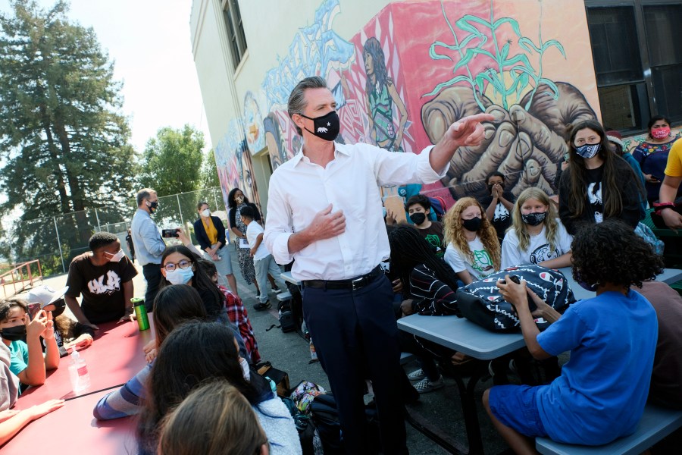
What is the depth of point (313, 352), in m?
4.61
